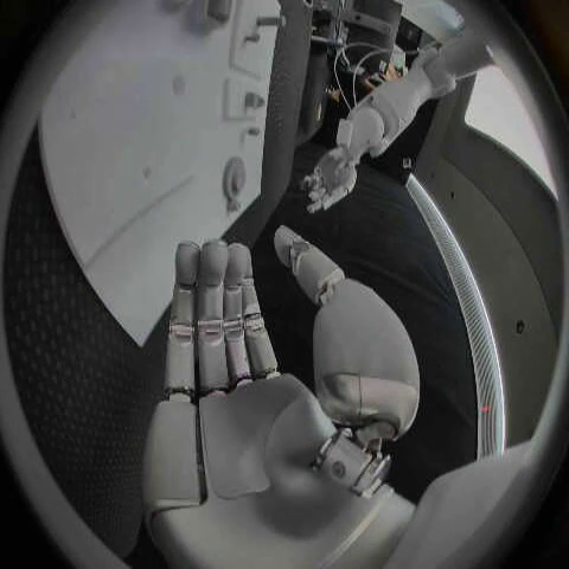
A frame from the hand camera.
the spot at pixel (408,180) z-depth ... 80.4 inches
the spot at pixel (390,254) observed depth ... 42.1 inches
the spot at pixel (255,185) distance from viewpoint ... 14.3 inches
